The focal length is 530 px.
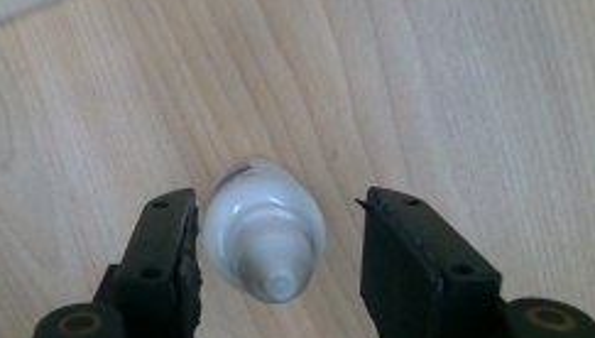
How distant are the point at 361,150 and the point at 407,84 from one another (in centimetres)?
2.6

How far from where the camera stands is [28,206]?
16.8cm

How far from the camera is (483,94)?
0.611 feet

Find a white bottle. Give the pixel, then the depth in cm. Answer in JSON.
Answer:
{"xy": [265, 231], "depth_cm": 9.5}

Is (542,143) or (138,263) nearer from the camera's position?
(138,263)

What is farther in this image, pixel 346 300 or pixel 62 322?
pixel 346 300

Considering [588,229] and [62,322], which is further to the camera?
[588,229]

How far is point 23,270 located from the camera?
17.1cm

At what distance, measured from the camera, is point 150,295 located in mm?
69

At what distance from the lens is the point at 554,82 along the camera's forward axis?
18.9cm

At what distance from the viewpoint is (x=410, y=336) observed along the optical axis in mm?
81

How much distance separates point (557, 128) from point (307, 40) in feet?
0.297

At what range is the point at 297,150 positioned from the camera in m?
0.179

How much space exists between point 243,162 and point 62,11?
0.245ft

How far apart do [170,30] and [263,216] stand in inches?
3.72

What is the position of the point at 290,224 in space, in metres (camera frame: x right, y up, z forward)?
(-0.002, -0.010, 0.098)

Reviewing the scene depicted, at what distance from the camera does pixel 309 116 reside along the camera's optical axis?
0.585ft

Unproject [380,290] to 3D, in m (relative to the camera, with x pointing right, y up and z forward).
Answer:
(0.014, -0.021, 0.094)
